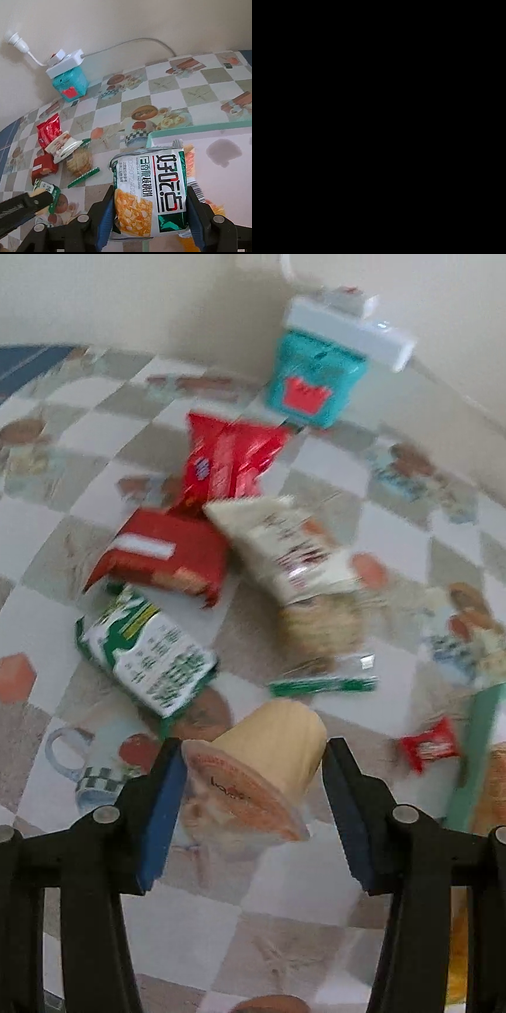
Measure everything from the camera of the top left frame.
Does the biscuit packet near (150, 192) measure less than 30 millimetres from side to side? no
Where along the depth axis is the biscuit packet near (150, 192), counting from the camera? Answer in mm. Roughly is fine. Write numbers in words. ninety-four millimetres
